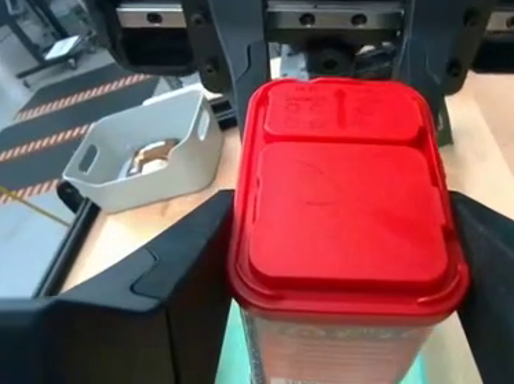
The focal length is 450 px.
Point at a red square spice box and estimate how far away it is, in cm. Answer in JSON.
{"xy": [347, 273], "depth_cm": 7.8}
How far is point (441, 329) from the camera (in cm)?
34.9
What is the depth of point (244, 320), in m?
0.086
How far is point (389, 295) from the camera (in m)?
0.079
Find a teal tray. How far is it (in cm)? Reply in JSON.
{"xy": [234, 358], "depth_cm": 39.2}
